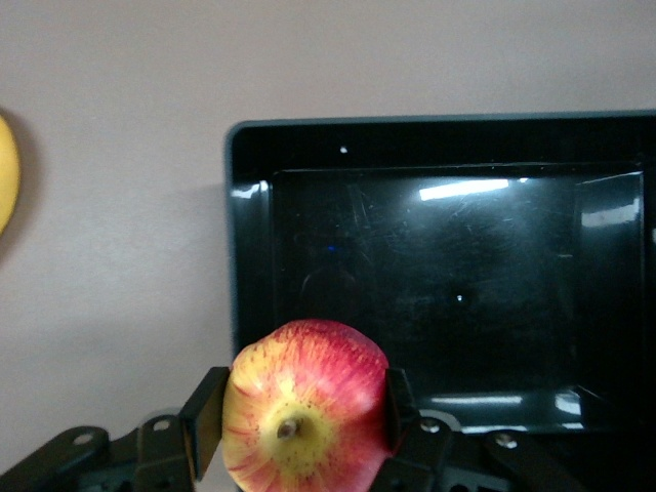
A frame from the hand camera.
The surface at column 292, row 169 — depth? Tell me briefly. -> The distance from the camera to the surface at column 292, row 169 is 318 mm.
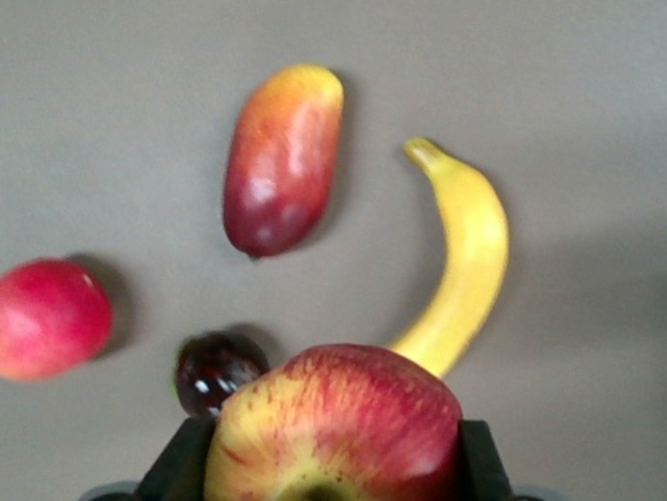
The surface at column 415, row 300 — depth? Tell me briefly. -> The distance from the camera to the surface at column 415, row 300 is 415 mm.
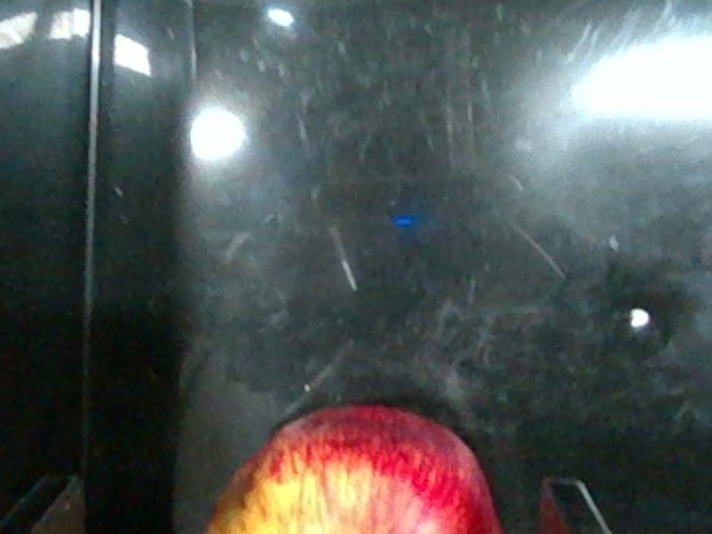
The surface at column 199, row 278 — depth? Tell me briefly. -> The distance from the camera to the surface at column 199, row 278 is 214 mm.
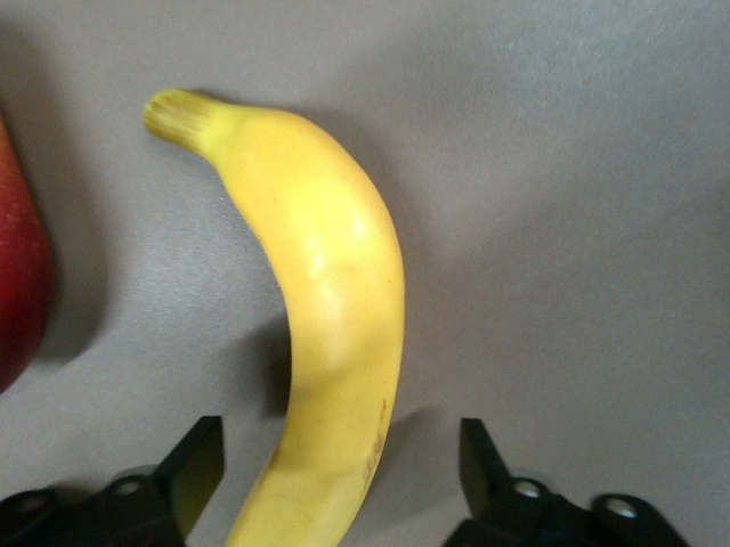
The surface at column 39, row 366 — depth? Tell me briefly. -> The distance from the camera to the surface at column 39, row 366 is 174 mm.
